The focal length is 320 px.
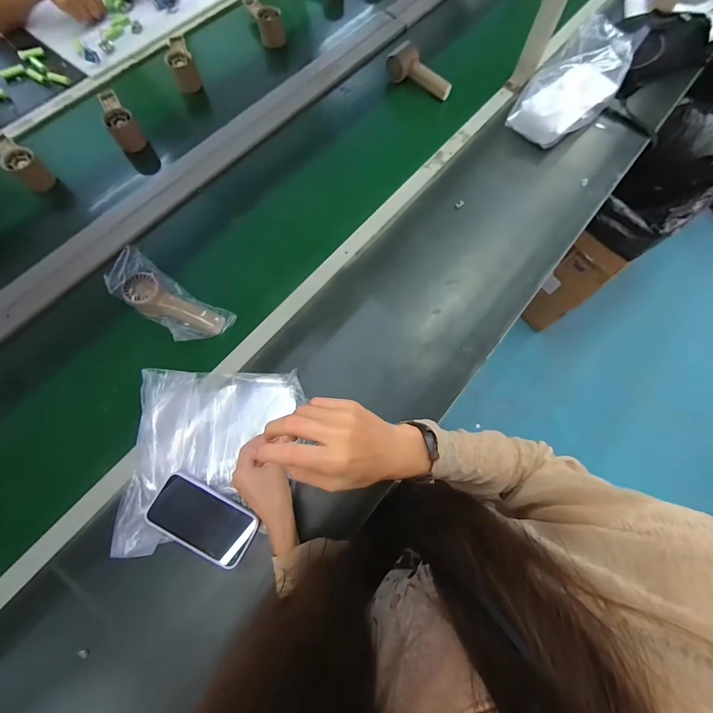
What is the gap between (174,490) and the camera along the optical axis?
464 mm

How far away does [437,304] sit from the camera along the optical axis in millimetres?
618

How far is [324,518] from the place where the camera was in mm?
490

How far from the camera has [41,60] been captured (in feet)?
2.413

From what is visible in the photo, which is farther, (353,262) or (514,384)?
(514,384)

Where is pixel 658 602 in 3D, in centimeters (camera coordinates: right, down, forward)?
(15.3, 12.4, 16.4)

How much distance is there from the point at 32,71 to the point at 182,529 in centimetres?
103.4

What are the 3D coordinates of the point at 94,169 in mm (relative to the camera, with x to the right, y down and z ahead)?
(-594, -424, 734)

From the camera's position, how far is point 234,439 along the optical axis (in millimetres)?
489

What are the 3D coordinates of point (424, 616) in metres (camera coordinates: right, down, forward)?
(0.055, 0.210, 0.262)

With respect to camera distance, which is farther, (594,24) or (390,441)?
(594,24)

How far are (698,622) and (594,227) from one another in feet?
3.430

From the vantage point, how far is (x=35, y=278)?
57.2 cm

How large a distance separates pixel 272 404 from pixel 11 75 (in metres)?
0.965

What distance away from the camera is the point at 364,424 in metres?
0.291

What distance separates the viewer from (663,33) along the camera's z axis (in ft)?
2.469

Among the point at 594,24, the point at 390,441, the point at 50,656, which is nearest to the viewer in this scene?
the point at 390,441

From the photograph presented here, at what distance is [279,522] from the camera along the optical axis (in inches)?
16.19

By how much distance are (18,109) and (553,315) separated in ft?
5.400

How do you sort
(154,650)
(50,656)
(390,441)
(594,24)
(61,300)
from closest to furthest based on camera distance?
1. (390,441)
2. (50,656)
3. (154,650)
4. (61,300)
5. (594,24)

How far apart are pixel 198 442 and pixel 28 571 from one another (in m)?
0.251

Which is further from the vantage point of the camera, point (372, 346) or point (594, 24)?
point (594, 24)

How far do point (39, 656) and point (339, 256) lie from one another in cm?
71.4
